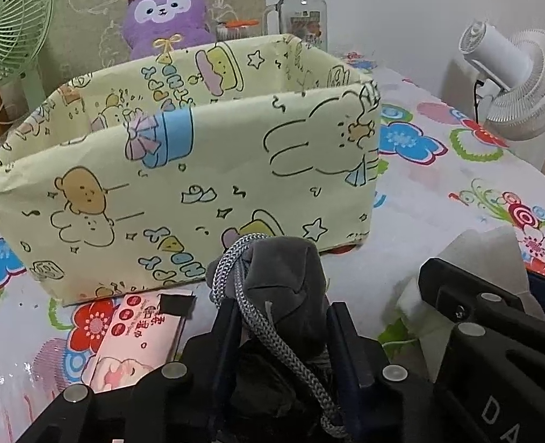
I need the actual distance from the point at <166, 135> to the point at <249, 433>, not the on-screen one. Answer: Roughly 10.5cm.
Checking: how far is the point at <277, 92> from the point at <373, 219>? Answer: Around 13.1cm, point to point.
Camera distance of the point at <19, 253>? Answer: 13.1cm or so.
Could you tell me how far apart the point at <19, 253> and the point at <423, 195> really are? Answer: That's roughly 25.7cm.
